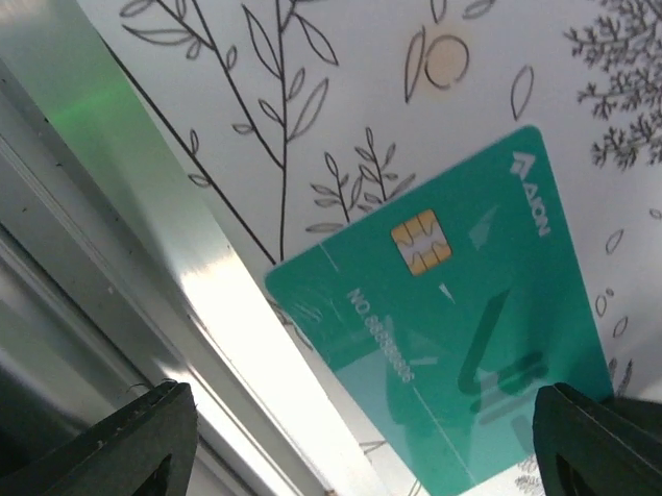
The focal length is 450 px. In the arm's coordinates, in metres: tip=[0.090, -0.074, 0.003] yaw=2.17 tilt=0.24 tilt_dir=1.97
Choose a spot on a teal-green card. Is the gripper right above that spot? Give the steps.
Teal-green card: at (434, 300)
Where the gripper would land: (364, 401)
Gap right in the image: about 0.015 m
Gap up in the image: about 0.024 m
Image right, in the arm's axes = (cos(yaw), sin(yaw)) = (cos(2.17), sin(2.17)) = (-0.564, 0.826)
Image up, in the arm's axes = (-sin(yaw), cos(yaw)) = (-0.826, -0.564)
Move = gap right * image right + gap up * image up = 0.015 * (-0.564, 0.826) + 0.024 * (-0.826, -0.564) = (-0.028, -0.001) m
Goal = tip + move = (0.090, -0.074) + (-0.028, -0.001) = (0.062, -0.075) m
Length of the move = sqrt((-0.028)^2 + (-0.001)^2) = 0.028 m
Lined up (within 0.02 m)? 0.028 >= 0.02, so no
